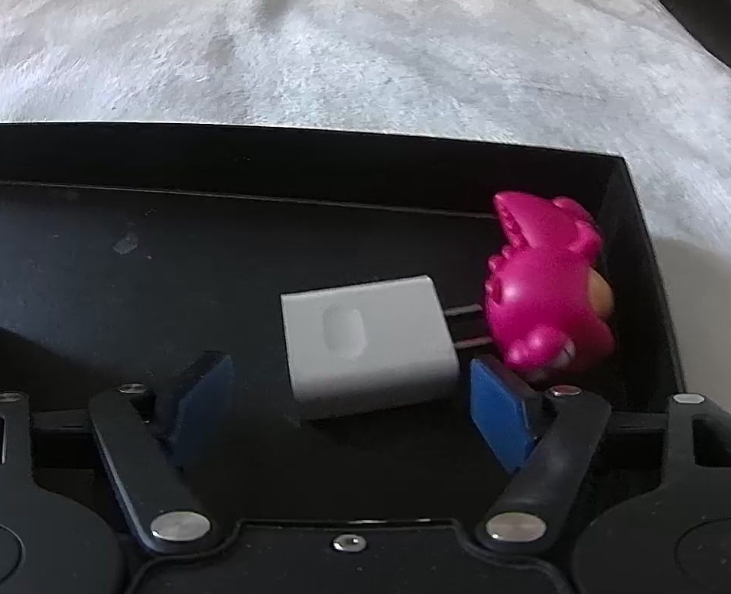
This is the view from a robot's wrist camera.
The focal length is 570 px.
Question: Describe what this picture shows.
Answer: A gripper with blue pads reaches over a black tray holding a white plug charger and a pink toy, with pale fabric behind.

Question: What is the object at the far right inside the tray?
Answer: A pink toy figure

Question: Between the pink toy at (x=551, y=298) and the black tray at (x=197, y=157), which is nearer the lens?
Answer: the pink toy

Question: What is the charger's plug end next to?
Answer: The charger's prongs are next to the pink toy.

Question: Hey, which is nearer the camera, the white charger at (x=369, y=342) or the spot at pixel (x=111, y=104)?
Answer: the white charger at (x=369, y=342)

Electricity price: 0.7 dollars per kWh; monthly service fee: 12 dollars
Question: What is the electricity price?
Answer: 0.7 dollars per kWh

